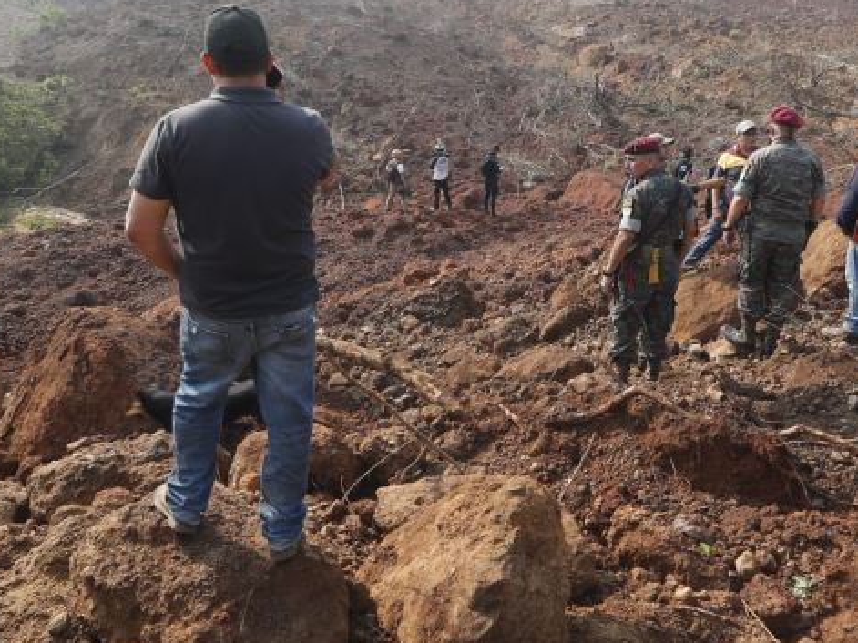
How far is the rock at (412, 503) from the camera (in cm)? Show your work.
Edges: (379, 529), (458, 476)
Physical size ~ 35.9 cm
Size in the image = sqrt((458 - 379)**2 + (529 - 476)**2) = 95 px
Focal length ~ 770 px
Depth = focal length * physical size / size in the image = 770 * 35.9 / 95 = 291.0 cm
